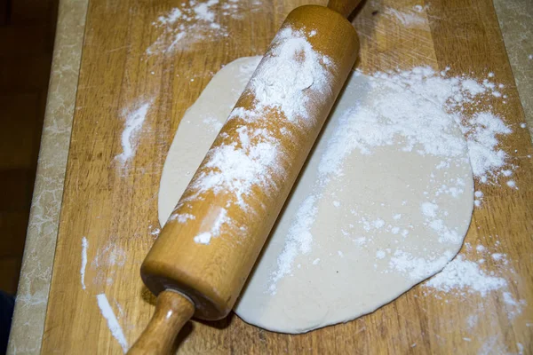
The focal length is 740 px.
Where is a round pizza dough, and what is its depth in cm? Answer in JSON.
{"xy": [338, 209], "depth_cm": 65.5}
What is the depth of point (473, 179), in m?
0.676
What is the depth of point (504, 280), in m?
0.637
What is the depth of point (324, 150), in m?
0.686
